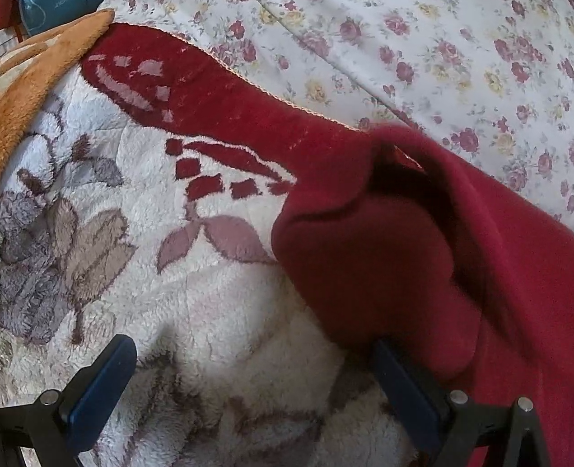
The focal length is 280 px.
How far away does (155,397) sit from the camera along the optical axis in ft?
0.33

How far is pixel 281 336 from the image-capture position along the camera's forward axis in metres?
0.12

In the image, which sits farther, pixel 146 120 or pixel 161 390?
pixel 146 120

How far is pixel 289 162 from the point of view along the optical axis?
23.4 cm

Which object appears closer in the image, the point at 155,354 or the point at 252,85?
the point at 155,354

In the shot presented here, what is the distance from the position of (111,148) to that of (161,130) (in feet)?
0.17

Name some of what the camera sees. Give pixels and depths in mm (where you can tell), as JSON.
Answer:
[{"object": "floral quilt", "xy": [415, 29]}, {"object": "dark red garment", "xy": [460, 278]}, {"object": "fleece blanket", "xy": [177, 295], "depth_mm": 141}]

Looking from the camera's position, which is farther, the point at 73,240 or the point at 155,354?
the point at 73,240

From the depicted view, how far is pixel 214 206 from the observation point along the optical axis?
0.20m

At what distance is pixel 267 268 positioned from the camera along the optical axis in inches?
6.09

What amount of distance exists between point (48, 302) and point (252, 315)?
13.7 cm

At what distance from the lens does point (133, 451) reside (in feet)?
0.26

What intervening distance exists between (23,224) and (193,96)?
0.621 feet

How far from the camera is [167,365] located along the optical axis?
0.369 feet

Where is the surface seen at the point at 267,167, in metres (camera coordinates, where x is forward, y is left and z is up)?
(0.226, 0.015, 0.054)

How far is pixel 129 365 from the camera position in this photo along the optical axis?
0.289 ft

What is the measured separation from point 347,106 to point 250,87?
0.10 meters

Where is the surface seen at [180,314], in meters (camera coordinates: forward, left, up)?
(0.133, 0.055, -0.042)
